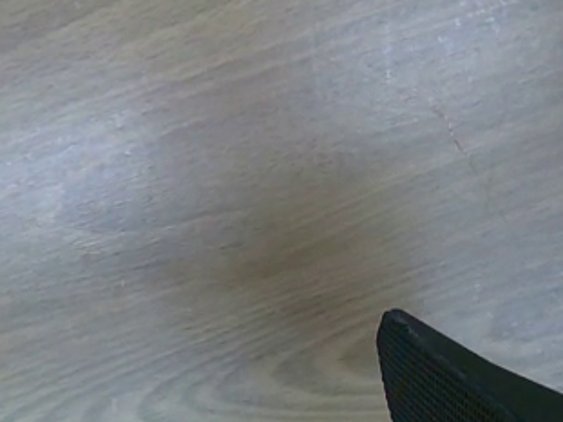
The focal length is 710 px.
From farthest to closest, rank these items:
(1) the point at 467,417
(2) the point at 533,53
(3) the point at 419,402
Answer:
1. (2) the point at 533,53
2. (3) the point at 419,402
3. (1) the point at 467,417

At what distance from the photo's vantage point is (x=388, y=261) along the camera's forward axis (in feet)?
0.711

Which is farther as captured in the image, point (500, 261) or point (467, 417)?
point (500, 261)

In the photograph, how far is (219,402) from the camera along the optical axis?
22.4cm

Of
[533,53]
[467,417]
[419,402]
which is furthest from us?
[533,53]

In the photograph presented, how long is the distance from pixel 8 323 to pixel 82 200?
0.049 m

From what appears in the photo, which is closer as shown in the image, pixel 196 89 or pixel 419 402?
pixel 419 402

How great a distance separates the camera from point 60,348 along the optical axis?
225 mm

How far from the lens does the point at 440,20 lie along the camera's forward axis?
0.210 m

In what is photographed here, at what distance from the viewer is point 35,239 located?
0.223 meters

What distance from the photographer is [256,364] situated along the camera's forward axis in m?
0.222

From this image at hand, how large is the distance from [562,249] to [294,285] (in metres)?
0.077

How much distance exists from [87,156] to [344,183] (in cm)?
8.0

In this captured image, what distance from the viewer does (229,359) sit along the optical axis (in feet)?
0.729

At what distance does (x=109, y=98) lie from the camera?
218mm

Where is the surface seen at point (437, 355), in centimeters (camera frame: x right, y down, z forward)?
(2.5, 2.3, 11.7)

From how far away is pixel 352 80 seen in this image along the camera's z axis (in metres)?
0.213

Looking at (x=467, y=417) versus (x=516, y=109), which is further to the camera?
(x=516, y=109)

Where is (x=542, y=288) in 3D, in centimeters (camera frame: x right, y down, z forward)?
(7.5, 2.3, 21.5)

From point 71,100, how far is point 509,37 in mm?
131

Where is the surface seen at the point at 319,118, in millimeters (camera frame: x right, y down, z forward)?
(11, -27, 215)

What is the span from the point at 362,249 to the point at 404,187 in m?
0.022

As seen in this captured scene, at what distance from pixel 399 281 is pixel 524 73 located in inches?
2.70
